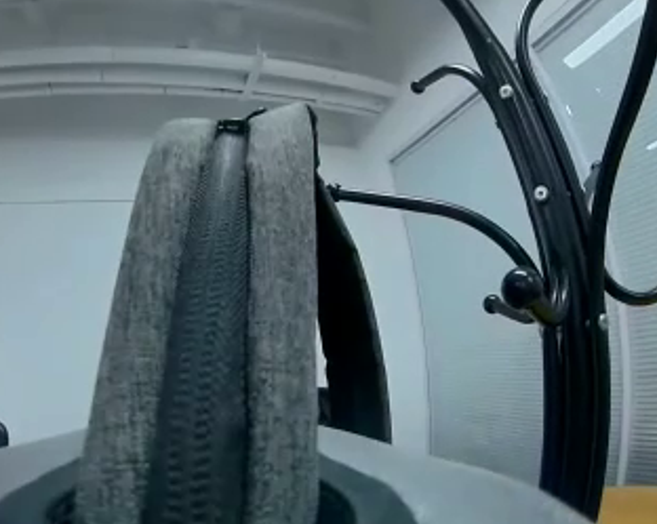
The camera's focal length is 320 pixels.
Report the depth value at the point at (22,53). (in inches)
34.3 in.
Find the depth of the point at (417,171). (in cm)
198.1 cm.
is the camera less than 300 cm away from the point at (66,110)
Yes.
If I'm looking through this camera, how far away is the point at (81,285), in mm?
1287 mm.
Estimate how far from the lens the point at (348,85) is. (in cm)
183.4 cm.
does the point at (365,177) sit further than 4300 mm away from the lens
No.
